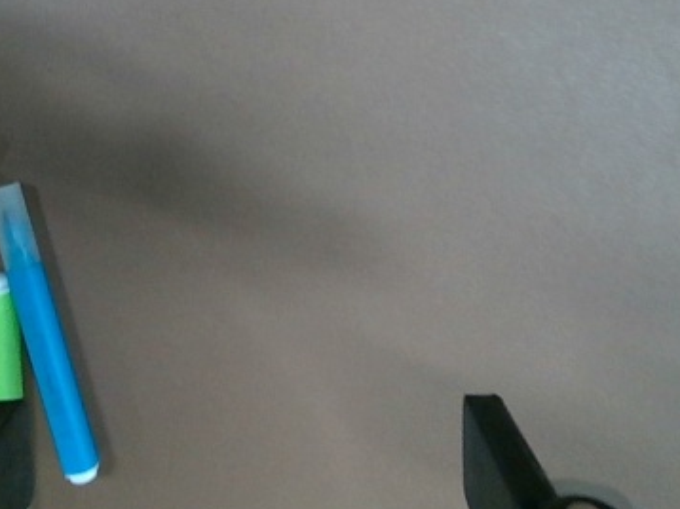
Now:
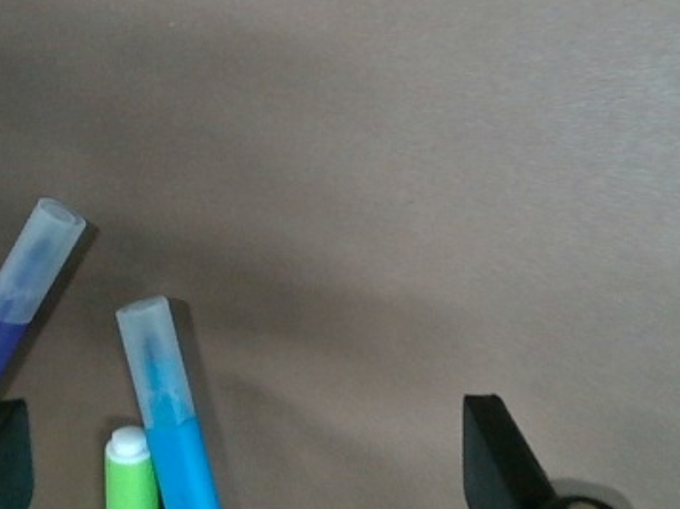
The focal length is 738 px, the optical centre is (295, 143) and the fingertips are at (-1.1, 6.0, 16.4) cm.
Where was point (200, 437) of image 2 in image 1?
[44, 275]
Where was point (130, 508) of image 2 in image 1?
out of view
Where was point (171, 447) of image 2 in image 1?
[23, 282]
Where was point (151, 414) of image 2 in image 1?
[8, 260]
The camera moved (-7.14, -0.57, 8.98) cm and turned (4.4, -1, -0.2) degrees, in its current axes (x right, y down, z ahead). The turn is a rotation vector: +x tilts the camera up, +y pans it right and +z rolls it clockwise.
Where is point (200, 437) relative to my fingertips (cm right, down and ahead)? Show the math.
In image 1: (44, 275)
Lens distortion: small
Without the rotation = (44, 275) rotated by (-4.4, 1, 0.2) degrees = (54, 333)
Parallax in x = 54 - 200 = -146 px
Pixels from centre = 54 - 295 = -241 px
Depth = (focal length * move right - pixels from centre * move ahead) / parallax = (738 * (-7.14) - (-241) * 8.98) / (-146) = (-5269.32 - (-2164.18)) / (-146) = -3105.14 / (-146) = 21.3 cm
Right of the camera = (x - centre x) * depth / focal length = (200 - 295) * 21.3 / 738 = -2.7 cm
Down from the camera = (y - centre y) * depth / focal length = (437 - 143) * 21.3 / 738 = 8.5 cm
From the fingertips = (right, down, depth) - fingertips = (-2.7, 8.5, 21.3) - (-1.1, 6.0, 16.4) = (-1.6, 2.5, 4.9) cm
Between the fingers? no
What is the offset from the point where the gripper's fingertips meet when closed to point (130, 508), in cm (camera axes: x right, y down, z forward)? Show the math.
In image 1: out of view, so can't triangulate
Depth ~ 20.7 cm
Right of the camera = (x - centre x) * depth / focal length = (130 - 295) * 20.7 / 738 = -4.6 cm
Down from the camera = (y - centre y) * depth / focal length = (508 - 143) * 20.7 / 738 = 10.2 cm
From the fingertips = (right, down, depth) - fingertips = (-4.6, 10.2, 20.7) - (-1.1, 6.0, 16.4) = (-3.5, 4.2, 4.3) cm
Between the fingers? no
